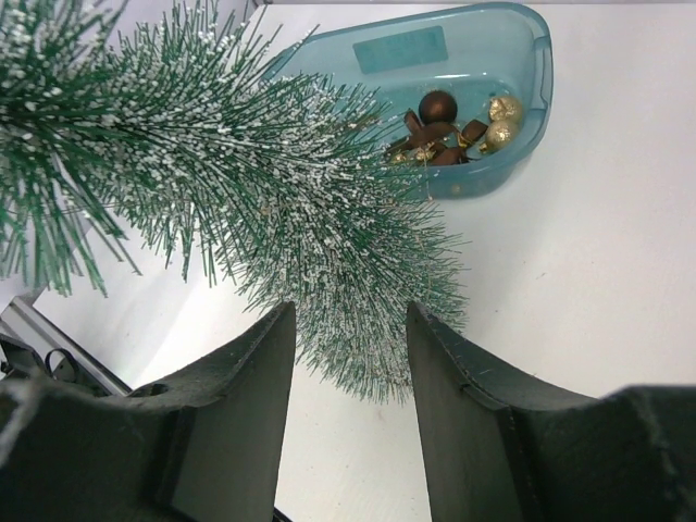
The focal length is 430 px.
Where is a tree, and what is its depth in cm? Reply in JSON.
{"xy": [170, 133], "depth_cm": 10.7}
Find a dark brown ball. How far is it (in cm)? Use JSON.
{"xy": [438, 106], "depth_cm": 51.1}
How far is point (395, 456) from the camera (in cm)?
39.4
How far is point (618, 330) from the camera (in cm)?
37.5
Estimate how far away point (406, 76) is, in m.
0.593
